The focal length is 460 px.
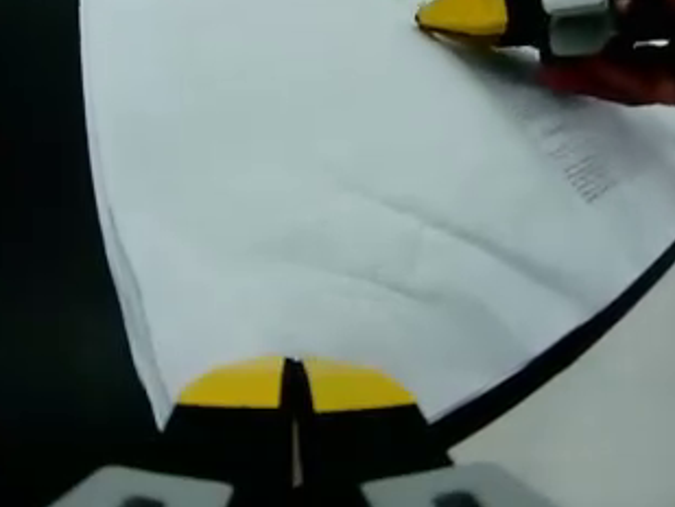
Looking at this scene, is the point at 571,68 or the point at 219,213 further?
the point at 571,68

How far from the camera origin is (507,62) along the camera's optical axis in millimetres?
241

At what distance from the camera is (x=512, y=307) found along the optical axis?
15.4 centimetres

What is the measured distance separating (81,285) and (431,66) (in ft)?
0.634

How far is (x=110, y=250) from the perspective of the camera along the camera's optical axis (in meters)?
0.138

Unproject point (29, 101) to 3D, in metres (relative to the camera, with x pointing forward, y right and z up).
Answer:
(0.161, -0.135, 0.060)

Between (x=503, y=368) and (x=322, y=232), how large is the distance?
0.077m

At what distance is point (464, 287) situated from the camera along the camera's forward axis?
0.509 ft

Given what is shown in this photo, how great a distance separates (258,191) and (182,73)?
0.076 metres

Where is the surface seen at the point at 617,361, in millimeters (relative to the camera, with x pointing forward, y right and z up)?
(159, 112, -50)

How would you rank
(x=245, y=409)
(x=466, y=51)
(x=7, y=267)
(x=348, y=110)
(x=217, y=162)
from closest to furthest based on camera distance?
(x=245, y=409), (x=7, y=267), (x=217, y=162), (x=348, y=110), (x=466, y=51)

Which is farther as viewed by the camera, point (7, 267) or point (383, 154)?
point (383, 154)

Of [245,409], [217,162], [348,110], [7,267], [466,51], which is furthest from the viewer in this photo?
[466,51]

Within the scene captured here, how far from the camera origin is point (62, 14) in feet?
0.644

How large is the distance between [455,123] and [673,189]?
144mm

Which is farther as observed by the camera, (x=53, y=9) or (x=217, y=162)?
(x=53, y=9)

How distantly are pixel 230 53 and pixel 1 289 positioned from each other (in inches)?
5.85

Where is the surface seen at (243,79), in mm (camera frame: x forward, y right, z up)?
(191, -42, 77)

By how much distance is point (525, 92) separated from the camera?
0.742ft

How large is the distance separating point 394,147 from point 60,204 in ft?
0.433

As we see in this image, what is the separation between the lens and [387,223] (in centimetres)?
16.4

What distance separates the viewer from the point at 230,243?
0.485ft

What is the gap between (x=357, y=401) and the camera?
91 mm
